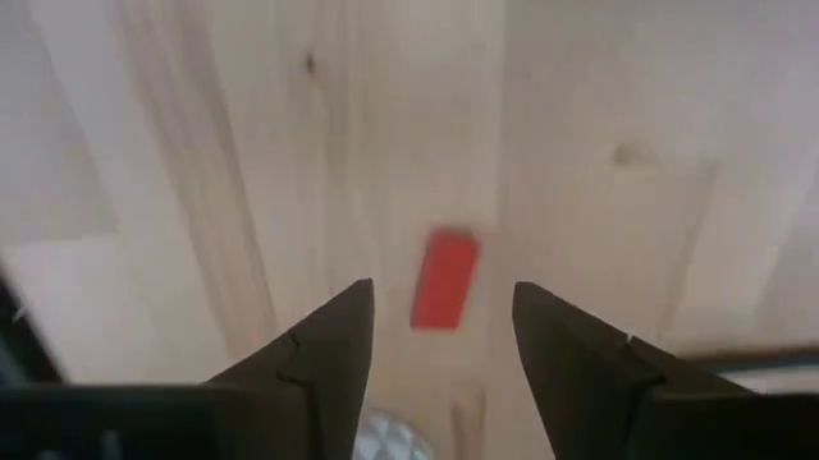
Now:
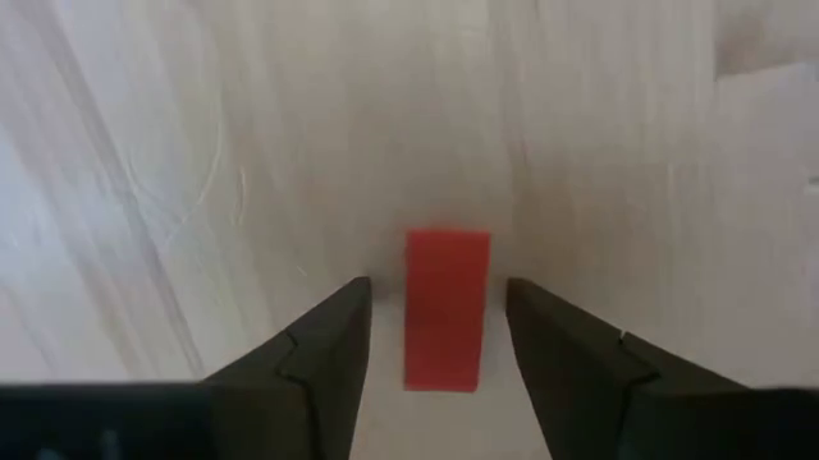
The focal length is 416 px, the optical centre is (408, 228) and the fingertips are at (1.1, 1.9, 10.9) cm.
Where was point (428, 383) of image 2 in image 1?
[426, 325]
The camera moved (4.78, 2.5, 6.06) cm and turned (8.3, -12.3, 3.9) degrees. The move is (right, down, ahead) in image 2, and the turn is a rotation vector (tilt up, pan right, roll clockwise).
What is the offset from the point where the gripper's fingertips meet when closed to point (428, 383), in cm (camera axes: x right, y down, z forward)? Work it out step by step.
In image 1: (426, 325)
Lens distortion: small
Corrected for the turn = (426, 325) rotated by (-8.3, 12.3, -3.9) degrees = (530, 391)
Parallax in x = 530 − 428 = 102 px
Pixels from centre = 530 − 408 = 122 px
Depth = (focal length × move right − pixels from centre × move ahead) / parallax = (416 × 4.78 − 122 × 6.06) / 102 = (1988.48 − 739.32) / 102 = 1249.16 / 102 = 12.2 cm
Right of the camera = (x − centre x) × depth / focal length = (428 − 408) × 12.2 / 416 = 0.6 cm
Down from the camera = (y − centre y) × depth / focal length = (383 − 228) × 12.2 / 416 = 4.5 cm
From the fingertips = (right, down, depth) − fingertips = (0.6, 4.5, 12.2) − (1.1, 1.9, 10.9) = (-0.5, 2.6, 1.3) cm
Would closing now pinch that exact spot? no
